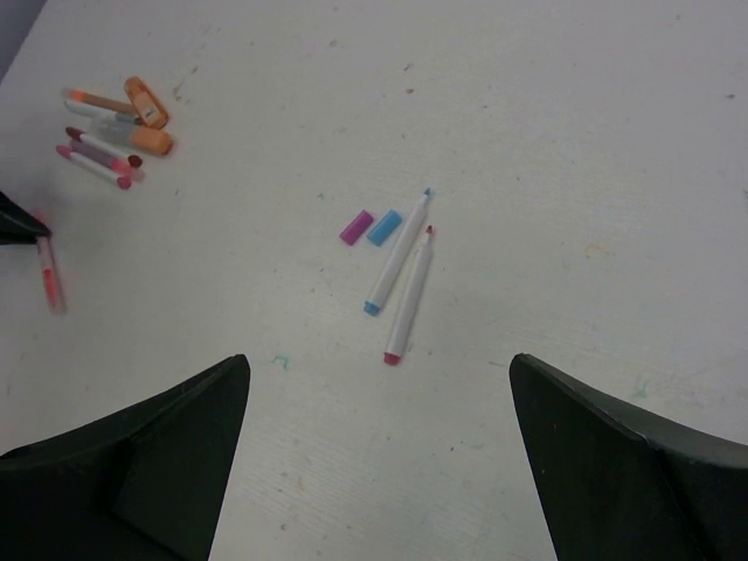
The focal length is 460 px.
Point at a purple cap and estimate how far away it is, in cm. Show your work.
Location: (357, 227)
Endpoints: (344, 241), (369, 215)
Span in the image = √((369 - 344)² + (241 - 215)²) = 36 px
True span ≈ 3.0 cm
Depth = focal length · true span / span in the image = 460 · 3.0 / 36 = 38.3 cm
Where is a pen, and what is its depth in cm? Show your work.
Location: (409, 303)
Endpoints: (390, 365), (431, 227)
Span in the image = √((431 - 390)² + (365 - 227)²) = 144 px
True span ≈ 11.2 cm
Depth = focal length · true span / span in the image = 460 · 11.2 / 144 = 35.8 cm
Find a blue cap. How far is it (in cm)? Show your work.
Location: (390, 221)
Endpoints: (371, 242), (397, 213)
Span in the image = √((397 - 371)² + (242 - 213)²) = 39 px
True span ≈ 3.1 cm
Depth = focal length · true span / span in the image = 460 · 3.1 / 39 = 36.6 cm
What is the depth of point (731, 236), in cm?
30.7
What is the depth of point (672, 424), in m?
0.086
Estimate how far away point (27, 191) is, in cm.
51.8
